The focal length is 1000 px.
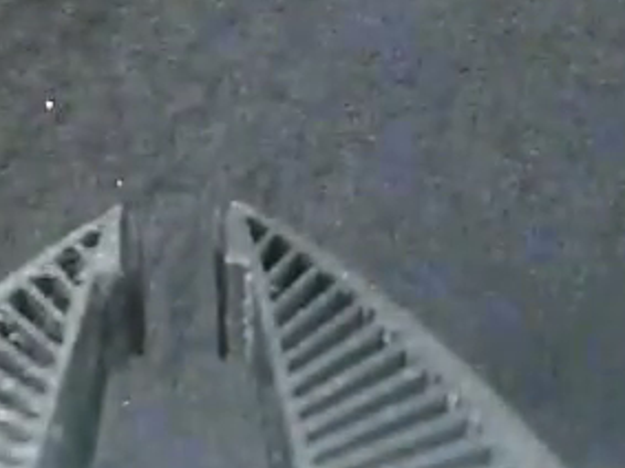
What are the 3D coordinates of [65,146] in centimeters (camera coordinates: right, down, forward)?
(-5.4, -1.9, 21.3)

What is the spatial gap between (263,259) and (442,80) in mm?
116

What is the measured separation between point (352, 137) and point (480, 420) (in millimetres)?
125

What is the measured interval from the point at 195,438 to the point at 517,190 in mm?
83

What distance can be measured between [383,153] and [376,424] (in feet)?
0.406

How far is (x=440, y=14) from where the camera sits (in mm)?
231

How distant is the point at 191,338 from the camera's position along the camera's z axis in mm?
198

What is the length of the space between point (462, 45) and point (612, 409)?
0.083m

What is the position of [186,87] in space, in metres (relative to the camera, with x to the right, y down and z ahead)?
(-0.028, -0.033, 0.220)

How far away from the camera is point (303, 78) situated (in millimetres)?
222

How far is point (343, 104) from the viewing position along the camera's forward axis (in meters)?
0.220

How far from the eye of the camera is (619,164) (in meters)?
0.218

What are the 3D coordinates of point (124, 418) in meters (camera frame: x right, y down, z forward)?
(-0.036, 0.035, 0.192)

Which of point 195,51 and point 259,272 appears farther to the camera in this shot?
point 195,51

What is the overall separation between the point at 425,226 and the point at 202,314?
49 mm

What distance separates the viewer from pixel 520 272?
207mm

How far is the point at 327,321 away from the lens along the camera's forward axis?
0.110 m

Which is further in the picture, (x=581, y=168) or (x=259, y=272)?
(x=581, y=168)

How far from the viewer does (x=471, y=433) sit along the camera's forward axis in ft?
0.317

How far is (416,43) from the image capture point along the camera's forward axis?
22.7 cm
